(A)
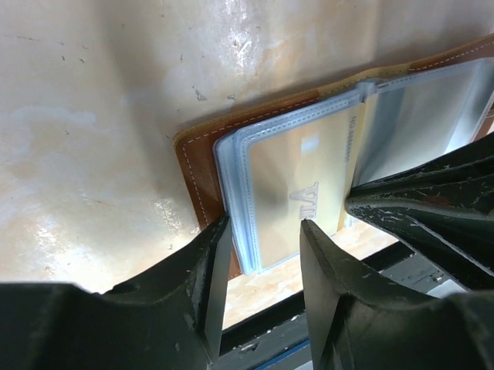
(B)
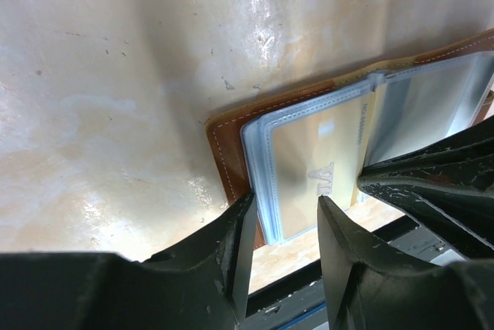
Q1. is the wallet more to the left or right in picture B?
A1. Right.

